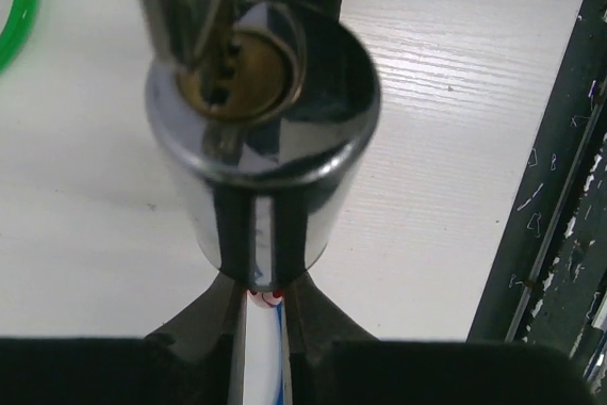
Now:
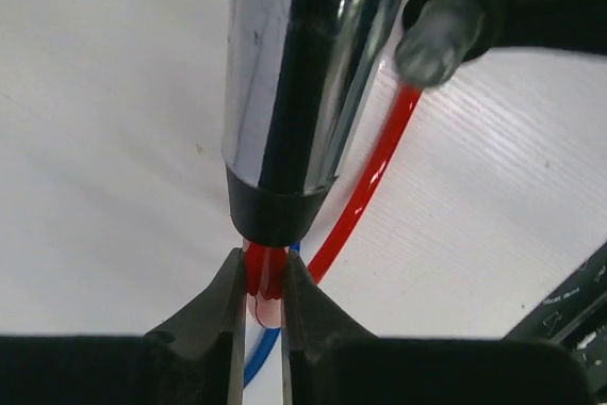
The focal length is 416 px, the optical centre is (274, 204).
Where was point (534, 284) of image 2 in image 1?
[496, 196]
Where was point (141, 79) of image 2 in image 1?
[78, 169]
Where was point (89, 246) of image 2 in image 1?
[99, 331]
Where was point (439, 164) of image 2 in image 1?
hidden
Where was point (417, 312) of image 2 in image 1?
[407, 267]
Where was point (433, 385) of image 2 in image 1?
on the gripper
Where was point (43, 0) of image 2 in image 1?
out of view
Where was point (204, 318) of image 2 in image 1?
on the gripper
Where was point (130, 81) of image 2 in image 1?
[70, 175]
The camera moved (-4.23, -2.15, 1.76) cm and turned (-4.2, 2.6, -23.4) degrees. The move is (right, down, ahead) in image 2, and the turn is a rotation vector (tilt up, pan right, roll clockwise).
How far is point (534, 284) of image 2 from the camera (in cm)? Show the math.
Match in image 1: (496, 196)
Lens distortion: small
Without the rotation = (496, 196) rotated by (4.2, -2.6, 23.4) degrees = (463, 250)
Parallax in x = 463 - 534 = -71 px
Pixels from centre = 463 - 274 = 189 px
Depth = (focal length · move right - pixels from centre · move ahead) / parallax = (416 · (-4.23) - 189 · 1.76) / (-71) = (-1759.68 - 332.64) / (-71) = -2092.32 / (-71) = 29.5 cm
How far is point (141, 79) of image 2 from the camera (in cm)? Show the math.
Match in image 1: (78, 169)
Lens distortion: small
Without the rotation = (78, 169) rotated by (4.2, -2.6, 23.4) degrees = (89, 56)
Parallax in x = 89 - 141 = -52 px
Pixels from centre = 89 - 274 = -185 px
Depth = (focal length · move right - pixels from centre · move ahead) / parallax = (416 · (-4.23) - (-185) · 1.76) / (-52) = (-1759.68 - (-325.6)) / (-52) = -1434.08 / (-52) = 27.6 cm
